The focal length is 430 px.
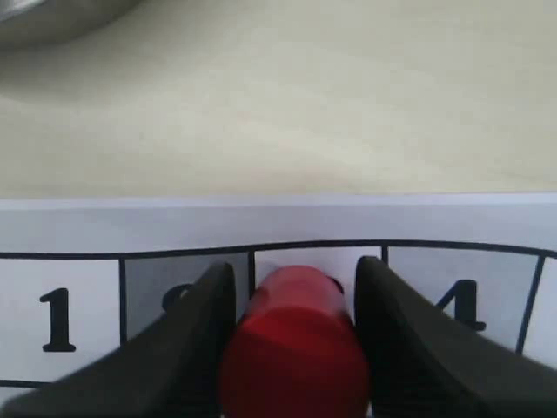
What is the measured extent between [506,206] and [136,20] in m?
0.142

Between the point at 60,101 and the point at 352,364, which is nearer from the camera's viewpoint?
the point at 352,364

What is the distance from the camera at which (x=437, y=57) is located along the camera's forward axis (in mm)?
146

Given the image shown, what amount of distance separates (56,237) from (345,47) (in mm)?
121

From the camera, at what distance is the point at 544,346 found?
14.3 cm

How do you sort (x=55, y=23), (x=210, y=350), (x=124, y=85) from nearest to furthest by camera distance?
1. (x=210, y=350)
2. (x=55, y=23)
3. (x=124, y=85)

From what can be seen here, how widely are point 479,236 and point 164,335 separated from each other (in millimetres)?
109

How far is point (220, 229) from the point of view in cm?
14.9

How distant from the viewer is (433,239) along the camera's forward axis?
14.4 centimetres

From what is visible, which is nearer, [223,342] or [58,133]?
[223,342]

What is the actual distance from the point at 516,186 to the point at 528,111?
0.026 m

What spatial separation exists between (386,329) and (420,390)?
2.1cm

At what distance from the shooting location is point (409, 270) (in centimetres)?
14.5

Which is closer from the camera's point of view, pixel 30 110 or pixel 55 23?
pixel 55 23

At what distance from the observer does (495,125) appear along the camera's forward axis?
14.4 centimetres

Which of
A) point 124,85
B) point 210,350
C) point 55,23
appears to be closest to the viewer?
point 210,350

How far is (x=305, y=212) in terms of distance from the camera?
147mm

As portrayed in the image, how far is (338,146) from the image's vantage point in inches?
5.79

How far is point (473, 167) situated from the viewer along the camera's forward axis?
0.474 ft

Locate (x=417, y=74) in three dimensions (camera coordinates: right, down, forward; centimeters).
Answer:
(4.7, -4.0, 14.6)

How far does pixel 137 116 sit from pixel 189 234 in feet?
0.149

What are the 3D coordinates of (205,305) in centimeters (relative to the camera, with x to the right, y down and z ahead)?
(-1.5, 2.4, 9.1)

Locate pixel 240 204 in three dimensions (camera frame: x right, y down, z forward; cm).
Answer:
(-1.3, 0.4, 14.9)
